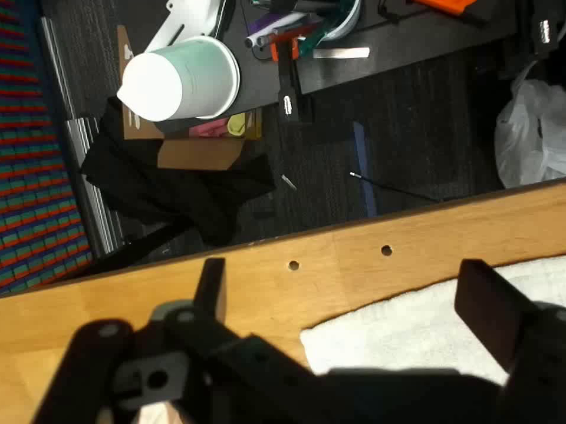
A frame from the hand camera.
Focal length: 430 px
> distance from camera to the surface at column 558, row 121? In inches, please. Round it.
35
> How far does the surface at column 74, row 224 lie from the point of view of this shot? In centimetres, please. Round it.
124
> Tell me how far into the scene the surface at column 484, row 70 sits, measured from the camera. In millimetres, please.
1028
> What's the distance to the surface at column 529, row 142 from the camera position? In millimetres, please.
910
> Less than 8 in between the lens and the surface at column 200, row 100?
nope
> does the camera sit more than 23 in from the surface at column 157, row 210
yep
